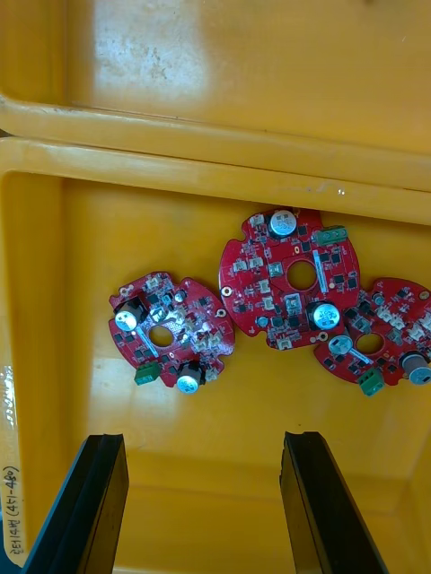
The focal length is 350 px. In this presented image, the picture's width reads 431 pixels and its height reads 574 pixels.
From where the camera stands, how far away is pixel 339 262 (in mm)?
229

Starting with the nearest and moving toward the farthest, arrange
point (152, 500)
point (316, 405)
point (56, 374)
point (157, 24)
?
1. point (157, 24)
2. point (56, 374)
3. point (316, 405)
4. point (152, 500)

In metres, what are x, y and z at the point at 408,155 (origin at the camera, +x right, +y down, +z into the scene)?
(0.092, -0.056, 0.159)

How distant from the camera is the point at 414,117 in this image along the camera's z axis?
0.693ft

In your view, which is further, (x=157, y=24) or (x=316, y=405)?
(x=316, y=405)

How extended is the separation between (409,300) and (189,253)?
152 mm

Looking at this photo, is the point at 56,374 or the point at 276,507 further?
the point at 276,507

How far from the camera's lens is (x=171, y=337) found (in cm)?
25.9

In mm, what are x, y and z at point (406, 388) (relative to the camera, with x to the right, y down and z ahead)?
(157, 87, 276)

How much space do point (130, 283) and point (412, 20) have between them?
0.229 meters

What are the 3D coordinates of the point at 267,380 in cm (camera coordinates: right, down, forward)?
(4.7, 8.0, 27.6)

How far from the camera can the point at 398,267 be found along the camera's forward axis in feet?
0.791

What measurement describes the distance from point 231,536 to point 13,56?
1.209 feet

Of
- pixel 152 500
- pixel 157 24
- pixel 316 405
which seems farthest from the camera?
pixel 152 500

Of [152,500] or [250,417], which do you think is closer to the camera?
[250,417]

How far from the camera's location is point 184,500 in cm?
31.5

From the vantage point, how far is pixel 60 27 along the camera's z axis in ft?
0.651

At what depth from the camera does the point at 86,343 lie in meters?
0.271

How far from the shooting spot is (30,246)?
20.4 cm

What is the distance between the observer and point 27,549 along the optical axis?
0.246m

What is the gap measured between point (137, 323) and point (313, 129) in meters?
0.167

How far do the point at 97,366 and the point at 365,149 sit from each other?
235mm

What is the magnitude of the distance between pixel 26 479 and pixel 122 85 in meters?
0.261
